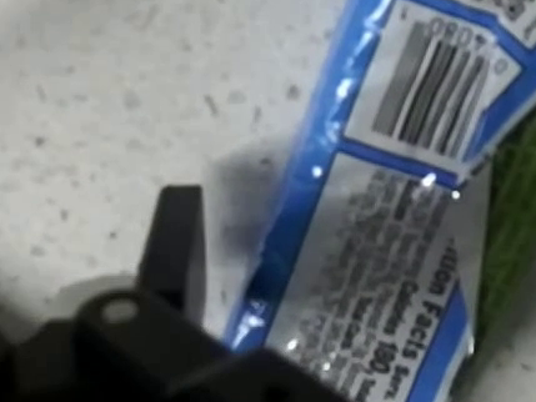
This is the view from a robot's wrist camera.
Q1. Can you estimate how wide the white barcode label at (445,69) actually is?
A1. I'd put it at 1.9 centimeters.

